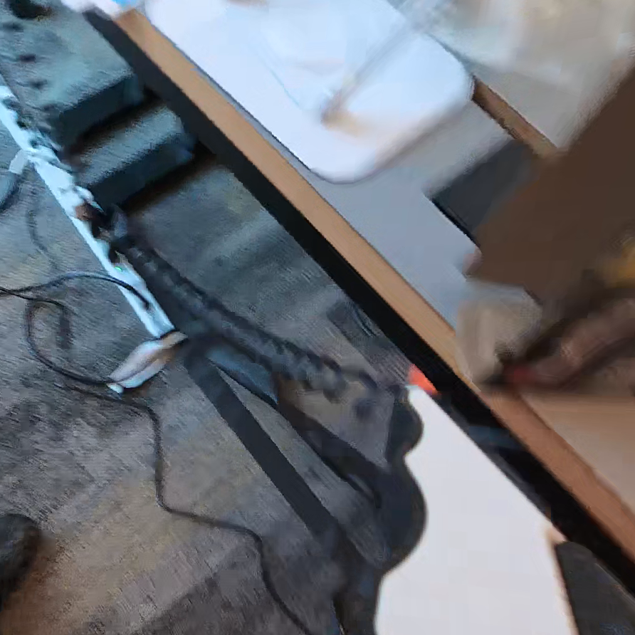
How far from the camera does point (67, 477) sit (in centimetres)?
91.2

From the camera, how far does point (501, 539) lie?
3.56 inches

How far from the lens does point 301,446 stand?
105.5 centimetres

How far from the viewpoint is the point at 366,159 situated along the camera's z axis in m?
0.484

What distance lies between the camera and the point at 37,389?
974mm

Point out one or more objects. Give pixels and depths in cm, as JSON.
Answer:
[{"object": "white power strip", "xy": [55, 174], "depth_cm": 114.1}, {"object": "carpet", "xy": [143, 626], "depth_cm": 83.0}]

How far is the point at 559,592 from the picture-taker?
0.082m

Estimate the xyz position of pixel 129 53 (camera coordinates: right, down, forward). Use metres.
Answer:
(-0.212, -0.276, 0.660)

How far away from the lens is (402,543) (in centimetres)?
9.4

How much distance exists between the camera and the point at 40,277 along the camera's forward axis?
1082 millimetres
